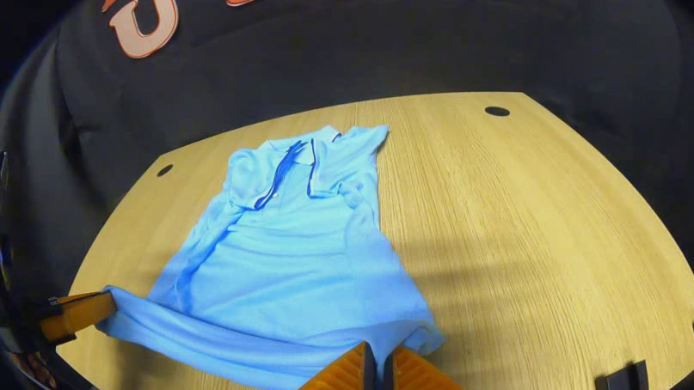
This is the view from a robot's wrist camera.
### How far is the table @ <552, 256> from me, looking through this camera?
[A] 0.209 meters
[B] 0.126 meters
A

### Is the spot at <279, 179> nearer the camera than the shirt @ <290, 274>, or is it the reverse?
[A] the shirt @ <290, 274>
[B] the spot at <279, 179>
A

### distance from camera to the spot at <552, 204>?
[A] 0.261 meters
[B] 0.167 meters
A

### Distance to the spot at <545, 81> exceeds distance to the spot at <550, 224> by how much?
[A] 0.560 meters
[B] 0.263 meters
B

